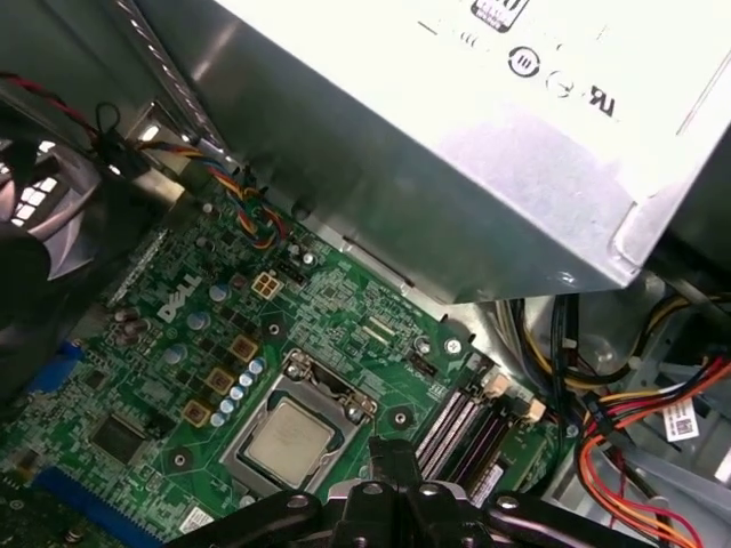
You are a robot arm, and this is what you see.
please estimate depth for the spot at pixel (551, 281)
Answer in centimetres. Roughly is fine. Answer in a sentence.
The distance between the camera and the spot at pixel (551, 281) comes out to 11 cm.
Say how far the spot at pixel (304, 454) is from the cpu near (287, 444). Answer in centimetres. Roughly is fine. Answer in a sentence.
A straight line from the spot at pixel (304, 454) to the cpu near (287, 444) would be 1 cm long.
